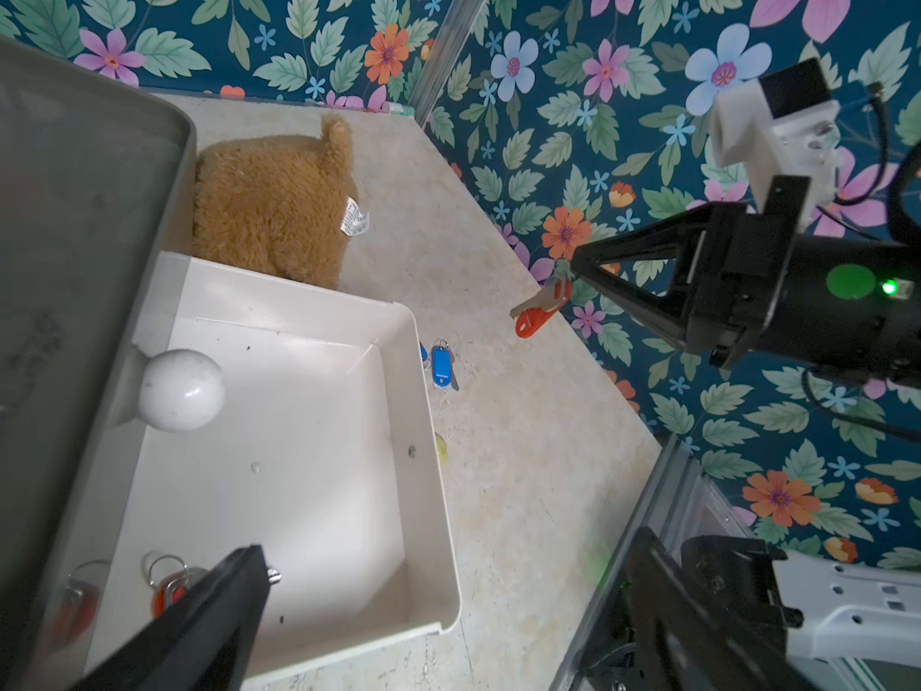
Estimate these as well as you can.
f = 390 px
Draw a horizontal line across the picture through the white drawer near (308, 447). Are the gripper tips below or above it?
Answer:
below
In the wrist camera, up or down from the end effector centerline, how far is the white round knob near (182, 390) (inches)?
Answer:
up by 0.6
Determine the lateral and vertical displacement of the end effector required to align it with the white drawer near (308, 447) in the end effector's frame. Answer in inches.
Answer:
left by 3.8, down by 3.3
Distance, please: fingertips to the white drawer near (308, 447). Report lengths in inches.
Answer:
7.5
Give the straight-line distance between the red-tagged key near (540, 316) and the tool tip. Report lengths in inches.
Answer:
6.8
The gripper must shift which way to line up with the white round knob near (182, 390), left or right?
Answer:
left
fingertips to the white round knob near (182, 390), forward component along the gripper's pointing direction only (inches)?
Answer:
2.1
